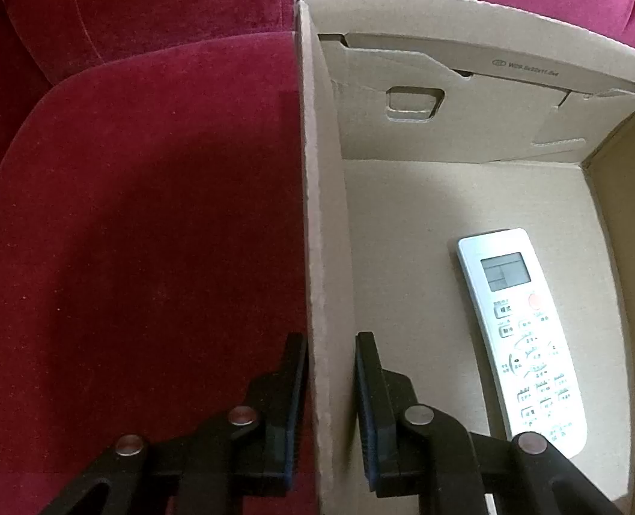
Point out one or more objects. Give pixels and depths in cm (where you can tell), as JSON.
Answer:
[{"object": "open cardboard box", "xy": [327, 224]}, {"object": "red velvet tufted sofa", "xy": [123, 224], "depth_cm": 21.1}, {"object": "white remote control", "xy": [522, 333], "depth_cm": 16.7}]

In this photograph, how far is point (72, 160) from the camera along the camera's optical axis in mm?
233

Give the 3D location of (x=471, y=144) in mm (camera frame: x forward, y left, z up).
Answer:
(202, -93, 68)

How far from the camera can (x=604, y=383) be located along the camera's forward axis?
0.172 meters

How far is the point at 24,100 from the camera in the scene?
0.848ft

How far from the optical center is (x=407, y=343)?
0.185 m

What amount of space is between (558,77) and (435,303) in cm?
14.0

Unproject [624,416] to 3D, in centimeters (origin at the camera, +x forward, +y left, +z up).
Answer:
(16.3, -20.1, -10.8)

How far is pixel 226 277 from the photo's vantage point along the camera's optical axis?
0.198 meters

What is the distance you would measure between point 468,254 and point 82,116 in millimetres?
313

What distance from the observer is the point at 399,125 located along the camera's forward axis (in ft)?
0.619

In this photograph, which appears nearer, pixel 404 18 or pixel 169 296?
pixel 404 18

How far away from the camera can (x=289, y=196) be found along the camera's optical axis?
21.6 centimetres

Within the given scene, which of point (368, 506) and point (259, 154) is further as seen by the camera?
point (259, 154)

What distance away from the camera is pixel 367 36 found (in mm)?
132

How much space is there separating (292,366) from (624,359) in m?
0.228

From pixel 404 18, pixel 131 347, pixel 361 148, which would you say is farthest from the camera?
pixel 361 148

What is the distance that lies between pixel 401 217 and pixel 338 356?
0.439 ft
